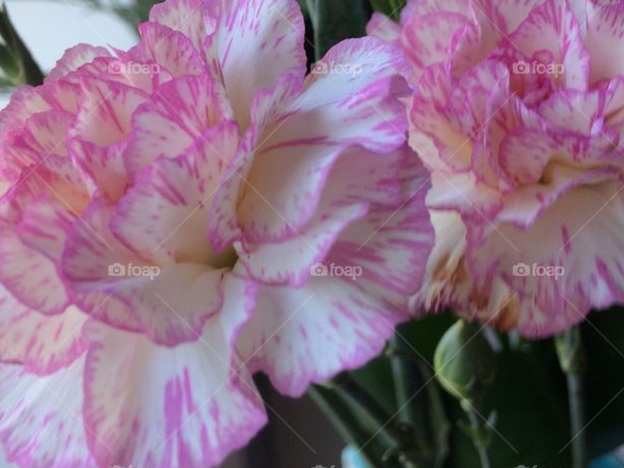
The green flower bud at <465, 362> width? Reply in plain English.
Something like 0.3 in.
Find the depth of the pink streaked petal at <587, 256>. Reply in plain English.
Around 5.9 in.
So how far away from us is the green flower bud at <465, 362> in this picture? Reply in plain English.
I'd say 6.8 in.
